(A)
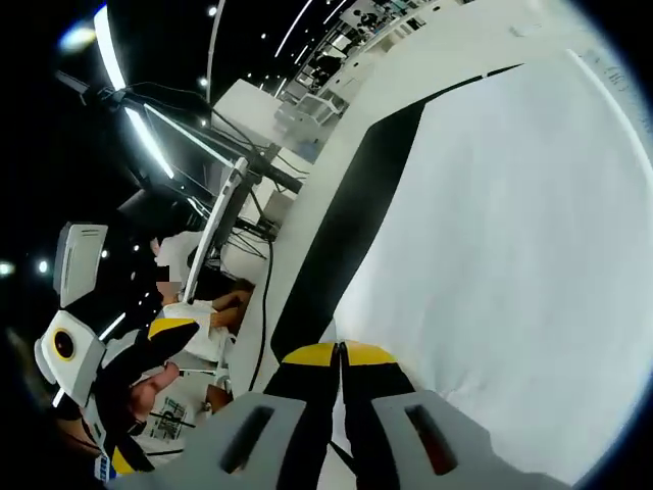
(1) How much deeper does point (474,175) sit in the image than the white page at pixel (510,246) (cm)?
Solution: 3.0cm
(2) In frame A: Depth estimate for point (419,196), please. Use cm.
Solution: 13.3cm
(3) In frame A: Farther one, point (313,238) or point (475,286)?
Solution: Point (313,238)
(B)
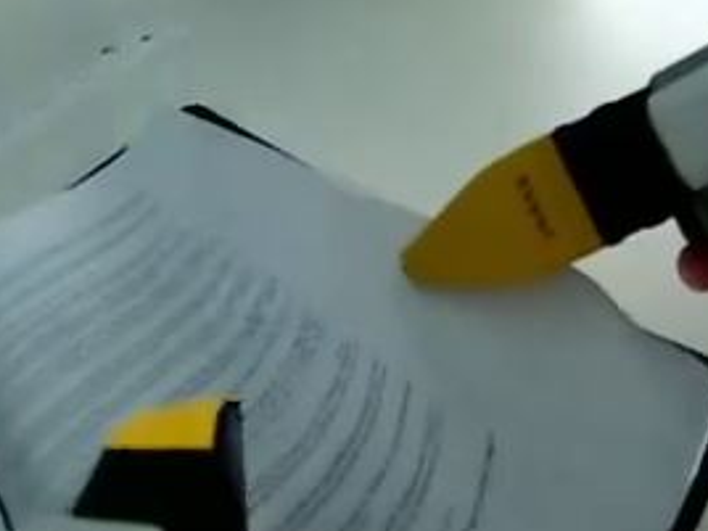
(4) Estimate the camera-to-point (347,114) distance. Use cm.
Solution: 29.7cm
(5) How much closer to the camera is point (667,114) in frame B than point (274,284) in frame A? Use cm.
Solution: 21.1cm
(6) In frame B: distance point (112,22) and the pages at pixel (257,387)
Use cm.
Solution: 40.5cm
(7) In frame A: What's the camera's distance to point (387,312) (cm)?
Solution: 11.4cm
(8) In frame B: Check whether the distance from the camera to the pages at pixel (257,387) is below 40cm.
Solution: Yep
